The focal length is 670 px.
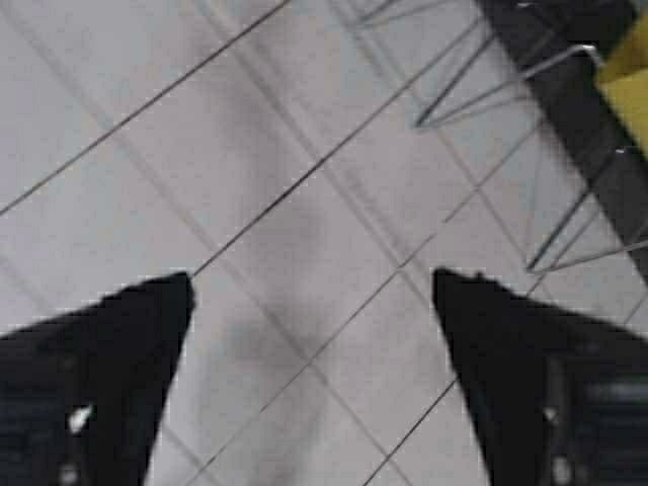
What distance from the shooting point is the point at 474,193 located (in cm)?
141.4

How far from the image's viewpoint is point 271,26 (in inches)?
47.59

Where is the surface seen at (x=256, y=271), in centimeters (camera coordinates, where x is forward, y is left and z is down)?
(120.6, 12.2, 1.6)

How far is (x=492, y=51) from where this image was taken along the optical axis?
1.390m

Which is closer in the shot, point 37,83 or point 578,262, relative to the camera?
point 37,83

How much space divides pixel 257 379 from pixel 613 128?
0.990 m

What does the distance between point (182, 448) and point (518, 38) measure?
41.17 inches

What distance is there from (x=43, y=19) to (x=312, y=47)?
46.0 centimetres

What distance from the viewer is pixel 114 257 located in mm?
1095

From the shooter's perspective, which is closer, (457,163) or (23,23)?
(23,23)

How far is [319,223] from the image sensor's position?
1260mm

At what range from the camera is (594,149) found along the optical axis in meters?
1.505

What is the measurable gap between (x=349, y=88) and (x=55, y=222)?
1.923 ft

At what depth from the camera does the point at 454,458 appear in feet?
4.607

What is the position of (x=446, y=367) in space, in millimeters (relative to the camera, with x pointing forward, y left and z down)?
(1373, -246, 212)

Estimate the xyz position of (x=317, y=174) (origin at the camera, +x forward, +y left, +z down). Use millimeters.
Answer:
(1255, 14, -165)

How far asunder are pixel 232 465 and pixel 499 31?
1.002 meters

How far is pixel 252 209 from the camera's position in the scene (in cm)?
120.1

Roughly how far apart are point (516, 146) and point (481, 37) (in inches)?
9.40

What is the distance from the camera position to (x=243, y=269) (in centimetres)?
119.4
